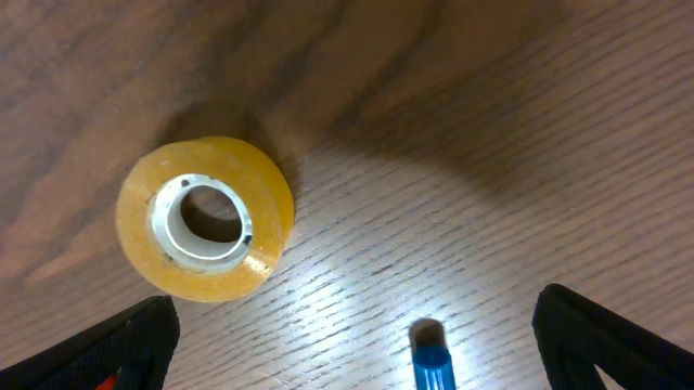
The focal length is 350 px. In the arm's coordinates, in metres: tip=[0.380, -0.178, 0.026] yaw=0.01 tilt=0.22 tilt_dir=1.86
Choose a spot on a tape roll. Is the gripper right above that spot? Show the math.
Tape roll: pixel (208, 271)
Where the gripper would land: (349, 265)
Error right in the picture ≈ -0.047 m
Error up in the picture ≈ 0.002 m
Picture right, in the arm's axes = (cos(yaw), sin(yaw)) = (cos(0.01), sin(0.01)) = (1.000, 0.010)
Picture up, in the arm's axes = (-sin(yaw), cos(yaw)) = (-0.010, 1.000)
Move = error right × picture right + error up × picture up = -0.047 × (1.000, 0.010) + 0.002 × (-0.010, 1.000) = (-0.047, 0.002) m
New position = tip + move = (0.380, -0.178) + (-0.047, 0.002) = (0.333, -0.176) m
Distance to move = √((-0.047)² + 0.002²) = 0.047 m
Lined up (within 0.02 m)? 0.047 ≥ 0.02, so no
